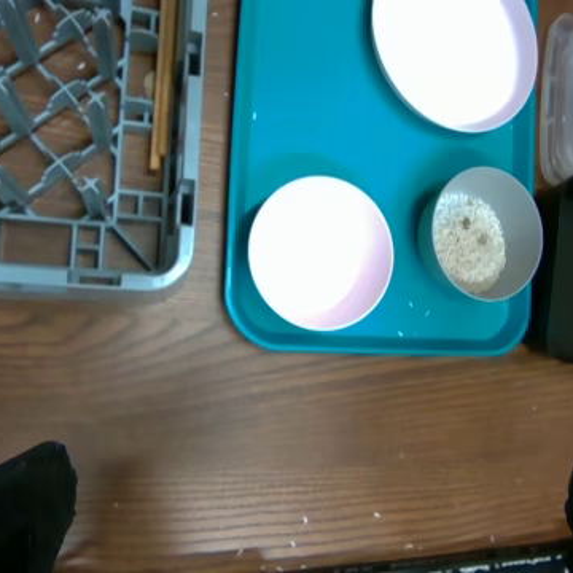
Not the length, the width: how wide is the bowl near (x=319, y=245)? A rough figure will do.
12 cm
